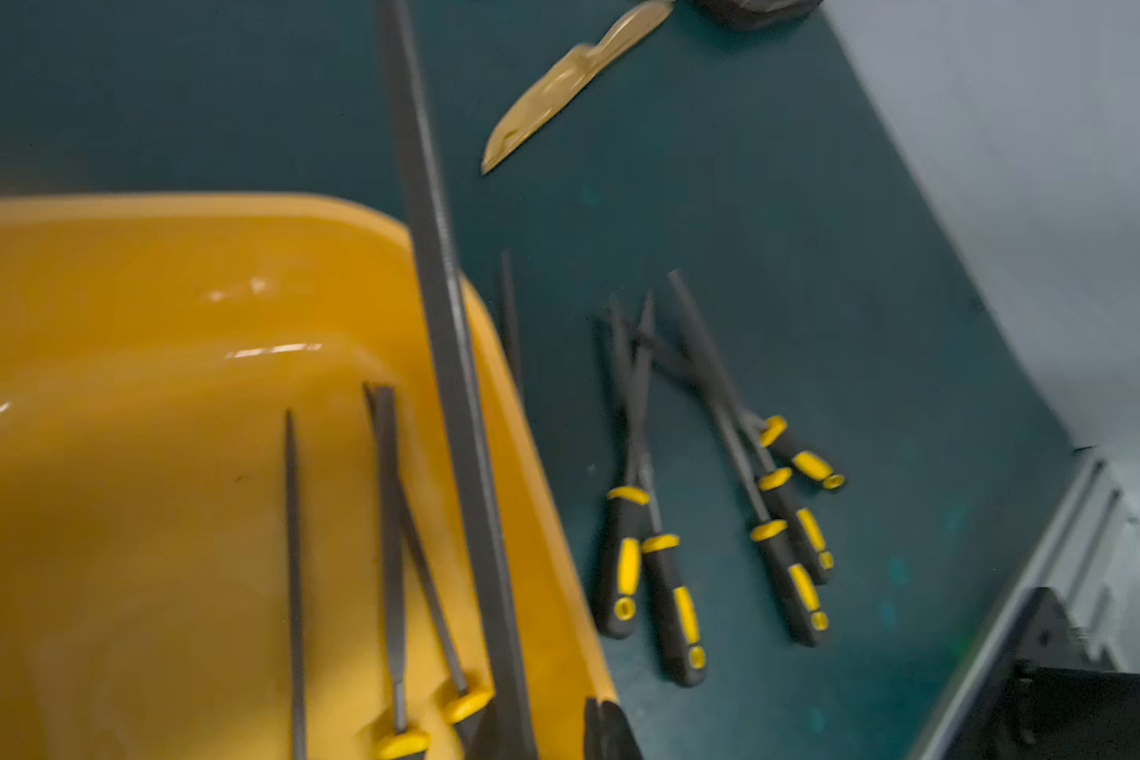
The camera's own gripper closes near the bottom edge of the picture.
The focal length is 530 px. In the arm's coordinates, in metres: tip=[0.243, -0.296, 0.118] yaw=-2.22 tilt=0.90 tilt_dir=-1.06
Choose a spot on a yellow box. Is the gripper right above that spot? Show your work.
Yellow box: pixel (59, 247)
Going straight down, the gripper lands at: (424, 685)
Offset right in the image ≈ -0.108 m
Offset up in the image ≈ 0.100 m
Image right, in the arm's axes = (cos(yaw), sin(yaw)) = (cos(-2.22), sin(-2.22)) = (-0.605, -0.797)
Image up, in the arm's axes = (-sin(yaw), cos(yaw)) = (0.797, -0.605)
Move = offset right × image right + offset up × image up = -0.108 × (-0.605, -0.797) + 0.100 × (0.797, -0.605) = (0.145, 0.026) m
Goal = tip + move = (0.243, -0.296) + (0.145, 0.026) = (0.388, -0.270) m
Length of the move = √(0.145² + 0.026²) = 0.147 m
Lined up (within 0.02 m)? 0.147 ≥ 0.02, so no
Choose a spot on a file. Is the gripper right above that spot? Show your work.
File: pixel (454, 387)
Going straight down, the gripper lands at: (424, 685)
Offset right in the image ≈ -0.032 m, ignoring height (the point only appears right of the landing spot because of the viewpoint)
Offset up in the image ≈ 0.044 m
Image right, in the arm's axes = (cos(yaw), sin(yaw)) = (cos(-2.22), sin(-2.22)) = (-0.605, -0.797)
Image up, in the arm's axes = (-sin(yaw), cos(yaw)) = (0.797, -0.605)
Move = offset right × image right + offset up × image up = -0.032 × (-0.605, -0.797) + 0.044 × (0.797, -0.605) = (0.054, -0.001) m
Goal = tip + move = (0.243, -0.296) + (0.054, -0.001) = (0.297, -0.297) m
Length of the move = √(0.054² + (-0.001)²) = 0.054 m
Lined up (within 0.02 m)? 0.054 ≥ 0.02, so no
